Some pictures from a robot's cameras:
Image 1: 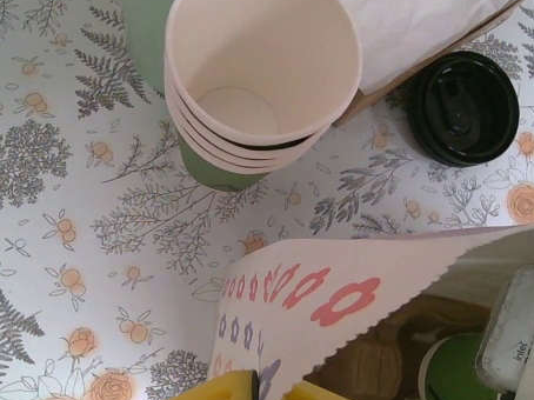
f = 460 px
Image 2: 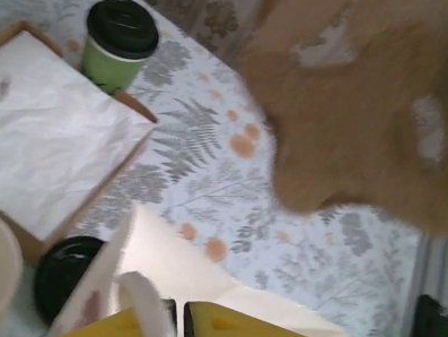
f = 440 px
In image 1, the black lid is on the right.
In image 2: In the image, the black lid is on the left.
